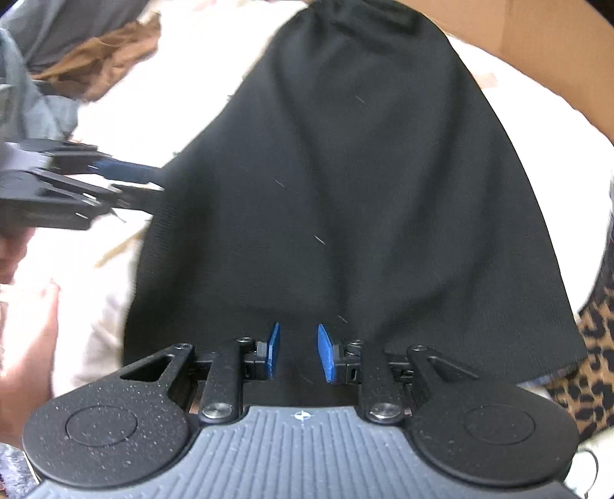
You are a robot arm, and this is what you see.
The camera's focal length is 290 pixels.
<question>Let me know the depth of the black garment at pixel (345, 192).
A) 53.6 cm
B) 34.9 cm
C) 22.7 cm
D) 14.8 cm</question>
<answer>C) 22.7 cm</answer>
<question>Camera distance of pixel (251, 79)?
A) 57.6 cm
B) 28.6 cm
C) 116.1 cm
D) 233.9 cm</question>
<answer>B) 28.6 cm</answer>
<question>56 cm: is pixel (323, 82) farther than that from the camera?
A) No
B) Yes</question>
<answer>A) No</answer>
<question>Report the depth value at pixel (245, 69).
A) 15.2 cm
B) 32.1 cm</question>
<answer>B) 32.1 cm</answer>
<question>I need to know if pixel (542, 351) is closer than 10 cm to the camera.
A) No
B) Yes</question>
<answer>A) No</answer>
